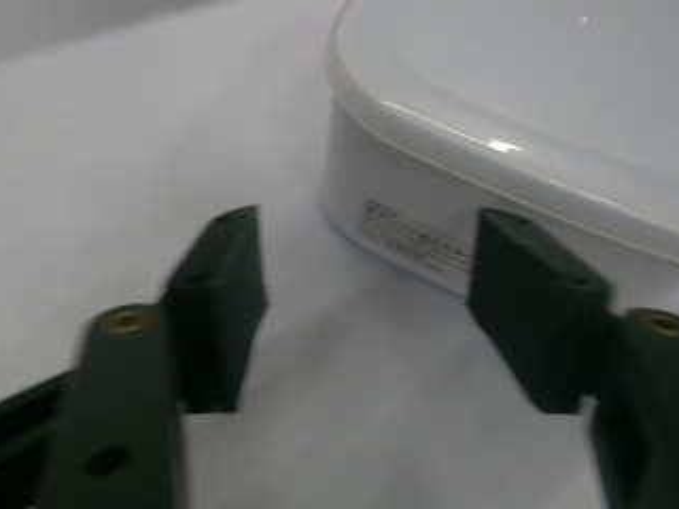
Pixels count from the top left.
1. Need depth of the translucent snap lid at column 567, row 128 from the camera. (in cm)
11 cm
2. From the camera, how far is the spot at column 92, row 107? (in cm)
16 cm
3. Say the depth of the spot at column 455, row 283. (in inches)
6 in
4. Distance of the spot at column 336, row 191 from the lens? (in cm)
14 cm
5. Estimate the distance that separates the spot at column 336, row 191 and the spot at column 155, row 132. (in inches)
3 in
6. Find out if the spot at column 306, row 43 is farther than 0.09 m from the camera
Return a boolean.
True
